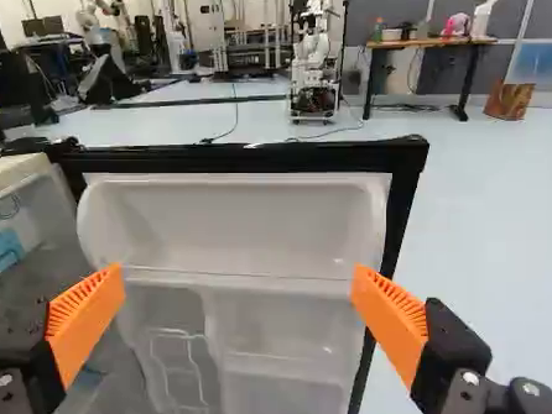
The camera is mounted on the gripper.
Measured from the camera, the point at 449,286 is 1.29 metres away.
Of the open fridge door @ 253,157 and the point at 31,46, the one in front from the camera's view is the open fridge door @ 253,157.
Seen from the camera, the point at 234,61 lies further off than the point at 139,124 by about 2.63 metres.
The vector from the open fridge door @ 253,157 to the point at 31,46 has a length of 6.72 metres.
